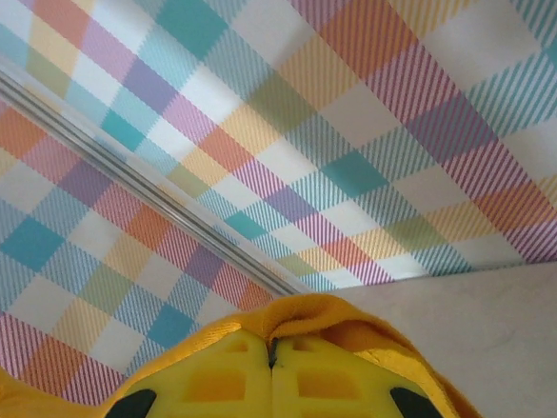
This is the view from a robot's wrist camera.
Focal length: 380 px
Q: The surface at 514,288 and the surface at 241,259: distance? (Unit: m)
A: They're about 0.622 meters apart.
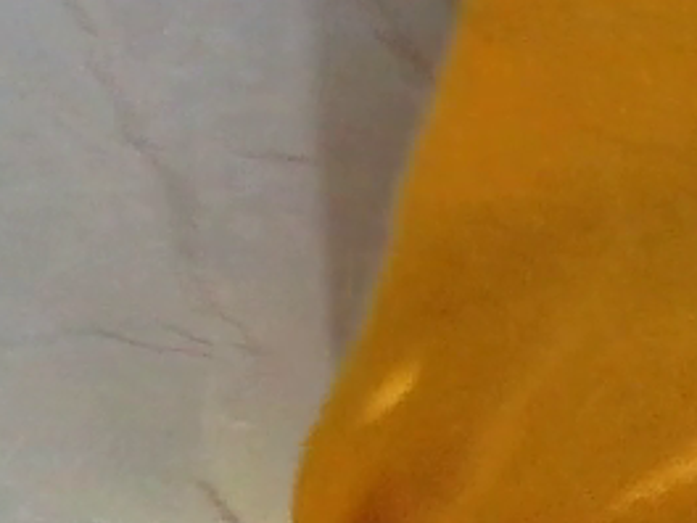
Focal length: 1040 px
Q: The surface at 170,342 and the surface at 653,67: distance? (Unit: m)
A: They're about 0.040 meters apart.
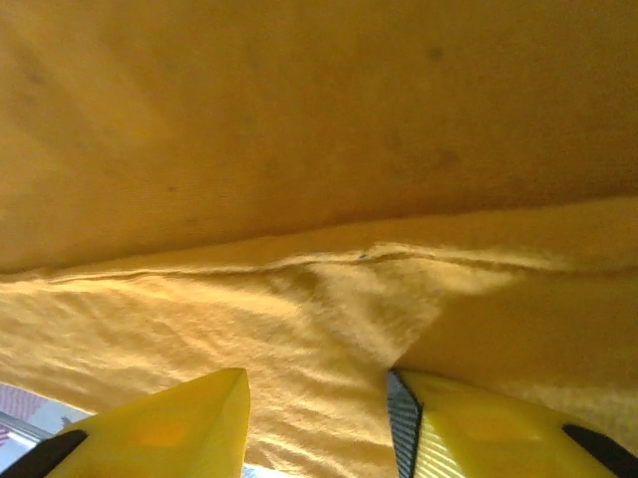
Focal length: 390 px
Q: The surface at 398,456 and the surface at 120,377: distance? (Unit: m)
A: They're about 0.137 meters apart.
